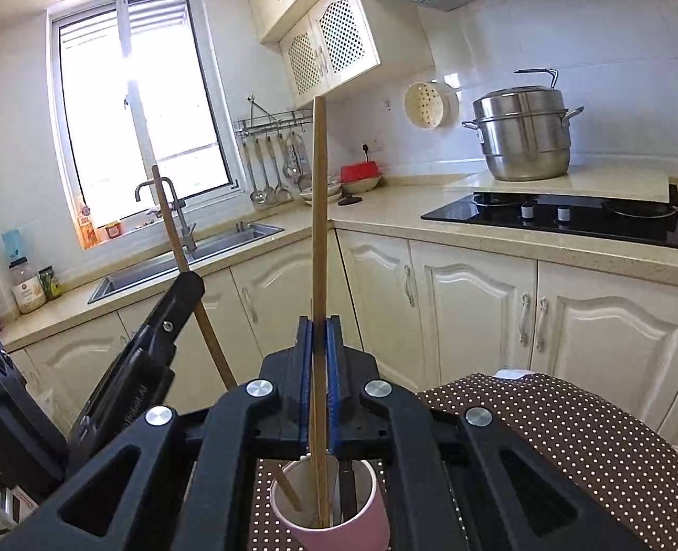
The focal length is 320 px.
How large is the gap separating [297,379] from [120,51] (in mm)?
1741

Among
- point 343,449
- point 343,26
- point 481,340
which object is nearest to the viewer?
point 343,449

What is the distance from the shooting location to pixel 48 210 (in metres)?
0.954

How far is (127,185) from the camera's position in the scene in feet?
3.893

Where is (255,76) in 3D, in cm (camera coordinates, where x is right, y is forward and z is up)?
(-40.7, 136.2, 98.9)

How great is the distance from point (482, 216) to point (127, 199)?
4.543 ft

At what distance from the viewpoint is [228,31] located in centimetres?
123.9

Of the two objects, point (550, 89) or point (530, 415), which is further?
point (550, 89)

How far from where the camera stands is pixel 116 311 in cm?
79.4

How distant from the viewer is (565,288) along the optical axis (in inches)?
18.88

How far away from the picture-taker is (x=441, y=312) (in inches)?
32.14

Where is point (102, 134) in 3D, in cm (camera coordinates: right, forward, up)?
(-105.6, 106.5, 61.2)

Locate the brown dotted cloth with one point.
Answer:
(579, 445)

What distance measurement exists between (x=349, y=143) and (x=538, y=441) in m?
1.609

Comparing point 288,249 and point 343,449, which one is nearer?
point 343,449

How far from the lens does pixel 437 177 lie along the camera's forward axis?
1.244 metres

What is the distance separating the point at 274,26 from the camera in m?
1.148

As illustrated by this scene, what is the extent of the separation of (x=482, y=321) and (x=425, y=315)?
202 mm
